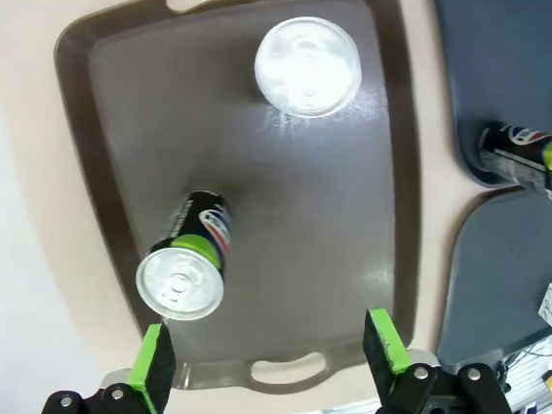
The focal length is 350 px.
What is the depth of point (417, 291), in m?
0.324
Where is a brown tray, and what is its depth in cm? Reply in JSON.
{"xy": [169, 116], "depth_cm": 28.4}
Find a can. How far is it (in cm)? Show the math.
Pixel: (179, 272)
Edge pixels: (163, 236), (222, 277)
Span in the image = sqrt((222 - 163)^2 + (277 - 236)^2) = 72 px
Real span ≈ 4.4 cm
Depth = focal length * real span / span in the image = 350 * 4.4 / 72 = 21.4 cm
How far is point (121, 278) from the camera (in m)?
0.315
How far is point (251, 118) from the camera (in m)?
0.285
